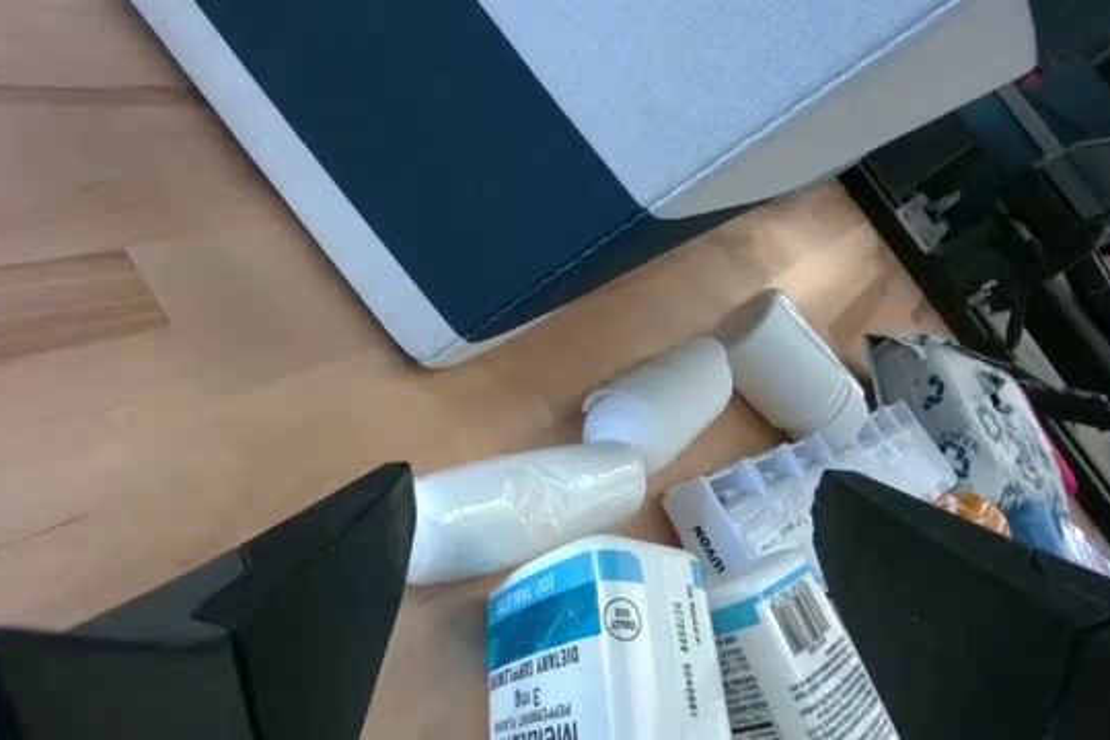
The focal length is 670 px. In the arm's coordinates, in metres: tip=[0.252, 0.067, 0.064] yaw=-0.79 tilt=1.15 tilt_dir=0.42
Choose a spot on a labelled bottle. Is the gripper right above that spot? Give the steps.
Labelled bottle: at (599, 638)
Going straight down, the gripper lands at: (413, 608)
Error right in the image ≈ 0.025 m
Error up in the image ≈ -0.010 m
Image right, in the arm's axes = (cos(yaw), sin(yaw)) = (cos(-0.79), sin(-0.79)) = (0.704, -0.710)
Image up, in the arm's axes = (-sin(yaw), cos(yaw)) = (0.710, 0.704)
Move = error right × image right + error up × image up = 0.025 × (0.704, -0.710) + (-0.010) × (0.710, 0.704) = (0.011, -0.025) m
New position = tip + move = (0.252, 0.067) + (0.011, -0.025) = (0.263, 0.042) m
Distance to move = √(0.011² + (-0.025)²) = 0.027 m
Lined up (within 0.02 m)? 0.027 ≥ 0.02, so no
